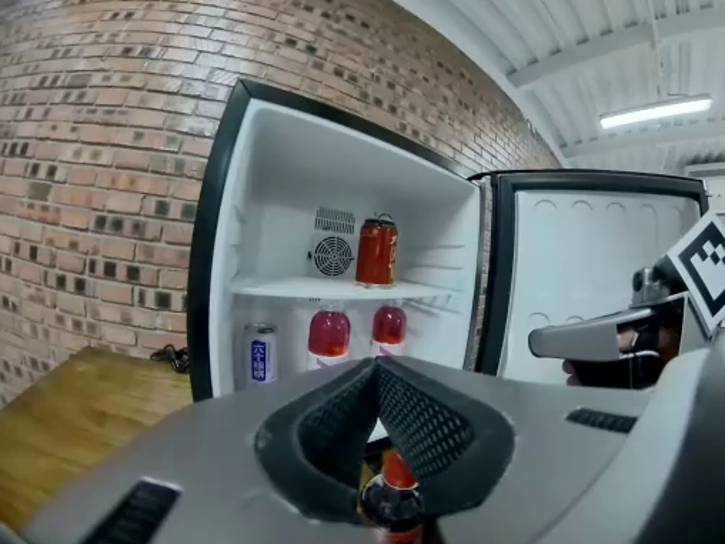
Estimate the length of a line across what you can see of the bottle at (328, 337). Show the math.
Actual span ≈ 6.0 cm
Edges: (308, 336), (348, 338)
Apparent span = √((348 - 308)² + (338 - 336)²) = 40 px
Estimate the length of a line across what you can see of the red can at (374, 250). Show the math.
Actual span ≈ 6.1 cm
Edges: (359, 249), (396, 252)
Apparent span = √((396 - 359)² + (252 - 249)²) = 37 px
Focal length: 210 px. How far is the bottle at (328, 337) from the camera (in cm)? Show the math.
Distance from the camera = focal length × actual span / apparent span = 210 × 6.0 / 40 = 31.5 cm
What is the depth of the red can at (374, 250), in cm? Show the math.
Distance from the camera = focal length × actual span / apparent span = 210 × 6.1 / 37 = 34.6 cm
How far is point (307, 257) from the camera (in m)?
0.41
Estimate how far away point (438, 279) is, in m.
0.41
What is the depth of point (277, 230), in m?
0.39
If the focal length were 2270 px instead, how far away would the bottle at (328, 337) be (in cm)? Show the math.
Distance from the camera = focal length × actual span / apparent span = 2270 × 6.0 / 40 = 340.5 cm
